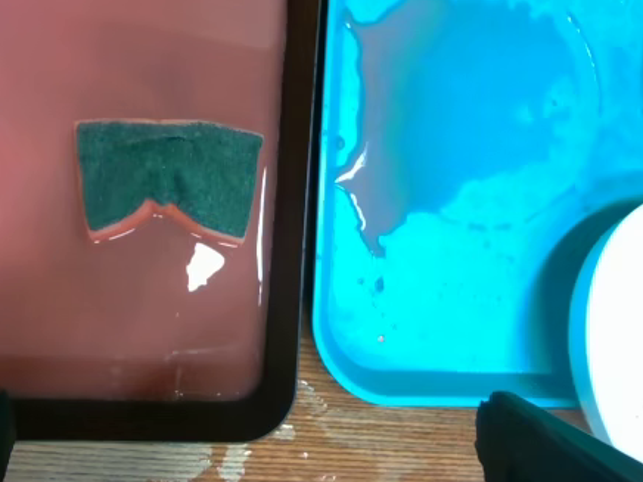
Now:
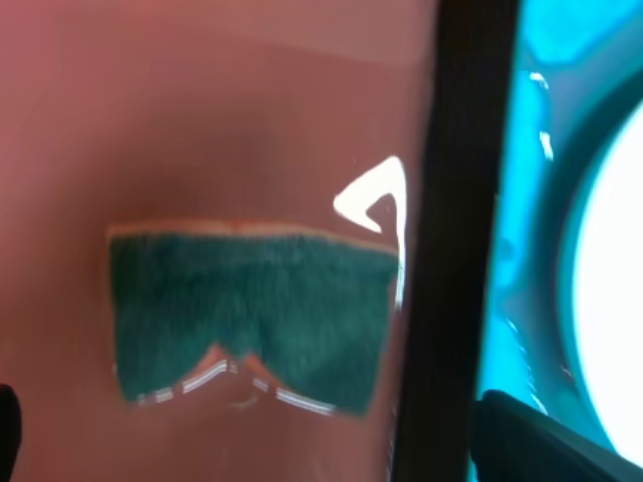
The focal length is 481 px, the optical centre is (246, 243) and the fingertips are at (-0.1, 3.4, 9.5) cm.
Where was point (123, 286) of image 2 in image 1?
[86, 153]
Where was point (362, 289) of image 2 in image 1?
[239, 154]
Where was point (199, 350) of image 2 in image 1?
[137, 192]
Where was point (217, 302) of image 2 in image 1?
[147, 160]
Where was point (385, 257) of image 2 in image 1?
[253, 136]
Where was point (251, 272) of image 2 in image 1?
[168, 142]
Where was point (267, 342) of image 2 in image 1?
[178, 185]
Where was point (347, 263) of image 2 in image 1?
[228, 139]
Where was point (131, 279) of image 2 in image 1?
[92, 148]
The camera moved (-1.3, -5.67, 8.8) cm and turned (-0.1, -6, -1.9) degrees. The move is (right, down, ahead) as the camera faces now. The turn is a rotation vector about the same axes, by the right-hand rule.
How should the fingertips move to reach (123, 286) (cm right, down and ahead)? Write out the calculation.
Match in image 1: (86, 153)
Lens distortion: small
With the camera's turn undone = (86, 153) rotated by (0.1, 6, 1.9) degrees = (143, 150)
Shift in y = 150 - 286 = -136 px
Pixels from centre = 150 - 243 = -93 px
Depth = (focal length * move down - pixels from centre * move ahead) / shift = (481 * (-5.67) - (-93) * 8.8) / (-136) = (-2727.27 - (-818.4)) / (-136) = -1908.87 / (-136) = 14.0 cm
Right of the camera = (x - centre x) * depth / focal length = (123 - 246) * 14.0 / 481 = -3.6 cm
Down from the camera = (y - centre y) * depth / focal length = (286 - 243) * 14.0 / 481 = 1.3 cm
From the fingertips = (right, down, depth) - fingertips = (-3.6, 1.3, 14.0) - (-0.1, 3.4, 9.5) = (-3.5, -2.1, 4.5) cm
If I closed now, would that point be between the fingertips? no
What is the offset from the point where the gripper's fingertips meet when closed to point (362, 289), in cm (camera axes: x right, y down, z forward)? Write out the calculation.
Match in image 1: (239, 154)
Lens distortion: small
With the camera's turn undone = (239, 154) rotated by (0.1, 6, 1.9) degrees = (292, 153)
Shift in y = 153 - 289 = -136 px
Pixels from centre = 153 - 243 = -90 px
Depth = (focal length * move down - pixels from centre * move ahead) / shift = (481 * (-5.67) - (-90) * 8.8) / (-136) = (-2727.27 - (-792)) / (-136) = -1935.27 / (-136) = 14.2 cm
Right of the camera = (x - centre x) * depth / focal length = (362 - 246) * 14.2 / 481 = 3.4 cm
Down from the camera = (y - centre y) * depth / focal length = (289 - 243) * 14.2 / 481 = 1.4 cm
From the fingertips = (right, down, depth) - fingertips = (3.4, 1.4, 14.2) - (-0.1, 3.4, 9.5) = (3.5, -2.0, 4.7) cm
If I closed now, would that point be between the fingertips? no
